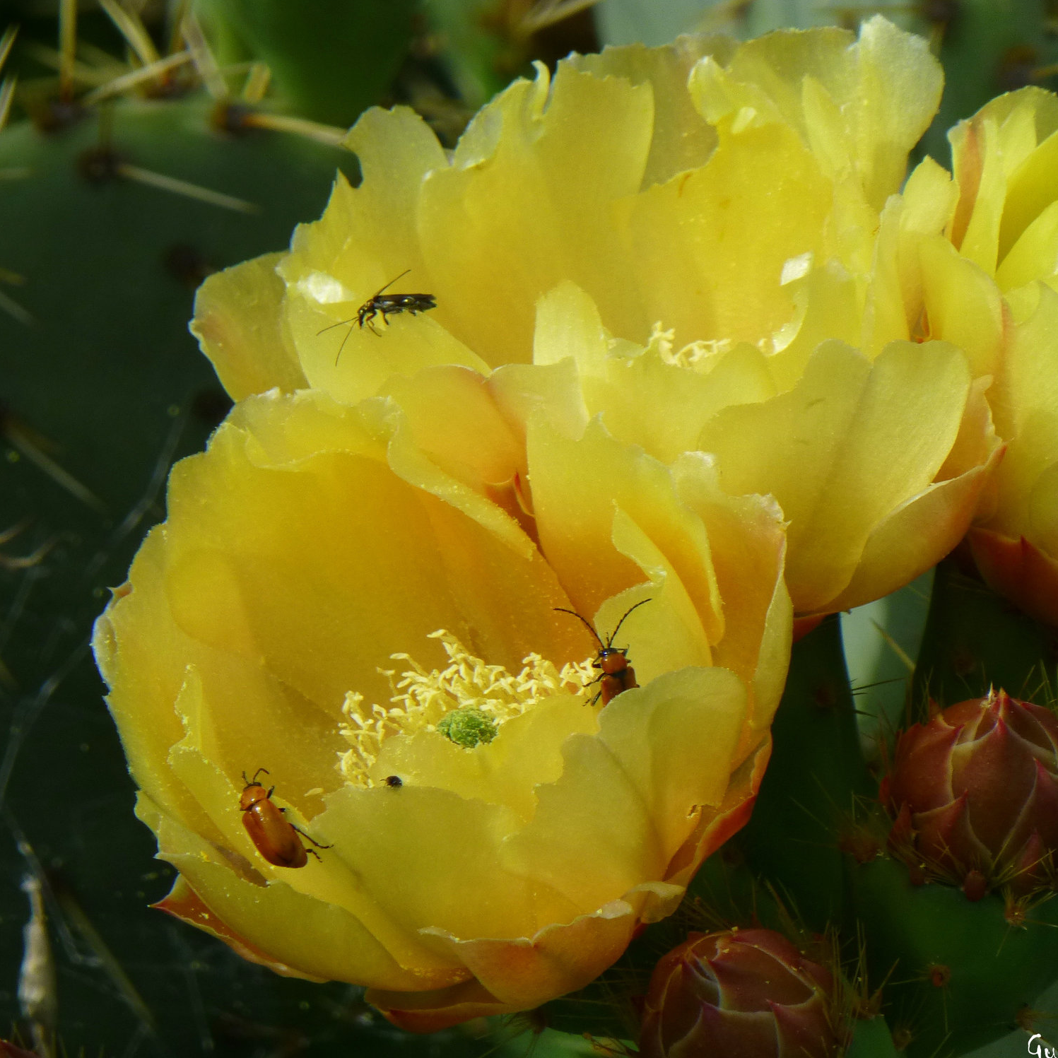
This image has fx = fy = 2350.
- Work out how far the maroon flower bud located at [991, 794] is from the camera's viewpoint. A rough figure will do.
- 221 millimetres.
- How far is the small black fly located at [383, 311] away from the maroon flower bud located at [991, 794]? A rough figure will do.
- It comes to 77 millimetres.
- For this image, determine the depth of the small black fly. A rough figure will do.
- 236 millimetres.
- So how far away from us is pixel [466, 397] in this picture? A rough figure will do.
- It's about 228 millimetres away.
